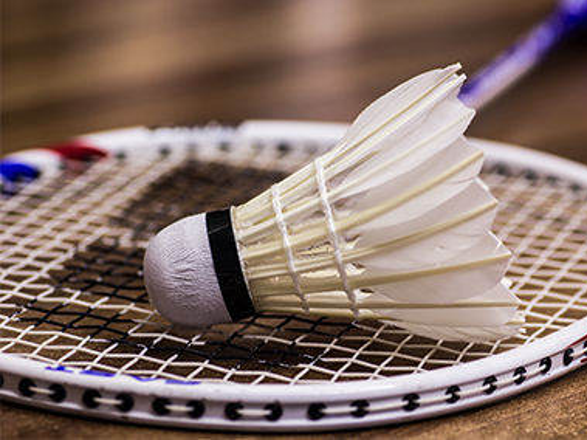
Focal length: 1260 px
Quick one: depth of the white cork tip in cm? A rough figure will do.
By my estimate, the white cork tip is 30cm from the camera.
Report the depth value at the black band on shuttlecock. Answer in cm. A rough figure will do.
The depth at the black band on shuttlecock is 30cm.
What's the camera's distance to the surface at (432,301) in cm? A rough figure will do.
The distance from the camera to the surface at (432,301) is 29cm.
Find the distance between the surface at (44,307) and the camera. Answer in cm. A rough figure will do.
From the lens, the surface at (44,307) is about 33cm away.
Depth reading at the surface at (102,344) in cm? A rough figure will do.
The estimated depth of the surface at (102,344) from the camera is 31cm.
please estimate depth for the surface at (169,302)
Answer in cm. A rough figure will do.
From where the picture was taken, the surface at (169,302) is about 30cm away.
